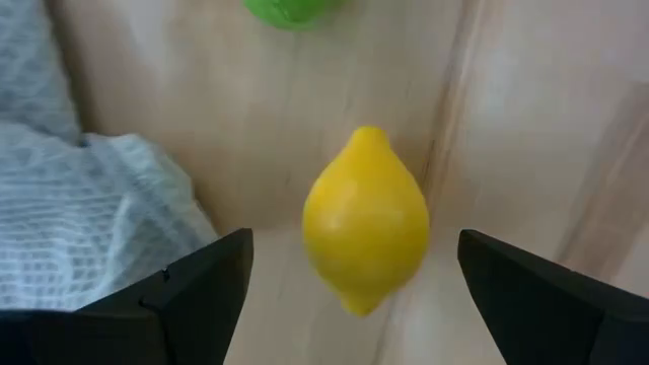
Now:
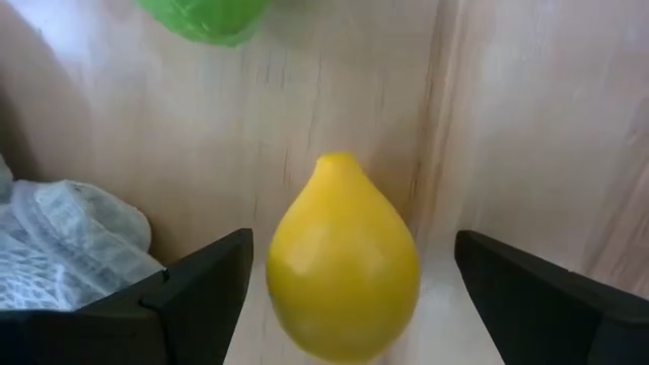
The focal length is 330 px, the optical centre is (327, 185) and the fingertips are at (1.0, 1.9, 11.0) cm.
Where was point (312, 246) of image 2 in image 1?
[343, 205]
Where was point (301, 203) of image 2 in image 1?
[336, 166]
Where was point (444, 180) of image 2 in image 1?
[452, 166]
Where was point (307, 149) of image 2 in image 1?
[340, 127]
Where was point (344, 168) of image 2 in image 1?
[376, 140]
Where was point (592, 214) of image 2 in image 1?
[568, 204]
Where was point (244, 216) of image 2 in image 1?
[278, 181]
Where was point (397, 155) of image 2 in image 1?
[415, 138]
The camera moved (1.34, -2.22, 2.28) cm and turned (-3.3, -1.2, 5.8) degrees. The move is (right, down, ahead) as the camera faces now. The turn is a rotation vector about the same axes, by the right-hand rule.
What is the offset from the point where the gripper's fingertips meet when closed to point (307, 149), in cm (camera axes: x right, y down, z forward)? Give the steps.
Match in image 1: (340, 127)
Lens distortion: small
With the camera's turn undone = (340, 127) rotated by (3.3, 1.2, -5.8) degrees = (340, 106)
Parallax in y = 106 - 149 = -43 px
Pixels from centre = 106 - 185 = -79 px
Depth = (focal length * move down - pixels from centre * move ahead) / parallax = (330 * (-2.22) - (-79) * 2.28) / (-43) = (-732.6 - (-180.12)) / (-43) = -552.48 / (-43) = 12.8 cm
Right of the camera = (x - centre x) * depth / focal length = (307 - 327) * 12.8 / 330 = -0.8 cm
Down from the camera = (y - centre y) * depth / focal length = (149 - 185) * 12.8 / 330 = -1.4 cm
From the fingertips = (right, down, depth) - fingertips = (-0.8, -1.4, 12.8) - (1.0, 1.9, 11.0) = (-1.8, -3.3, 1.8) cm
Between the fingers? no
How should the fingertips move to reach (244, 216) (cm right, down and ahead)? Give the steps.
Match in image 1: (278, 181)
Lens distortion: small
With the camera's turn undone = (278, 181) rotated by (3.3, 1.2, -5.8) degrees = (284, 167)
Parallax in y = 167 - 216 = -49 px
Pixels from centre = 167 - 185 = -18 px
Depth = (focal length * move down - pixels from centre * move ahead) / parallax = (330 * (-2.22) - (-18) * 2.28) / (-49) = (-732.6 - (-41.04)) / (-49) = -691.56 / (-49) = 14.1 cm
Right of the camera = (x - centre x) * depth / focal length = (244 - 327) * 14.1 / 330 = -3.5 cm
Down from the camera = (y - centre y) * depth / focal length = (216 - 185) * 14.1 / 330 = 1.3 cm
From the fingertips = (right, down, depth) - fingertips = (-3.5, 1.3, 14.1) - (1.0, 1.9, 11.0) = (-4.5, -0.6, 3.1) cm
Between the fingers? no
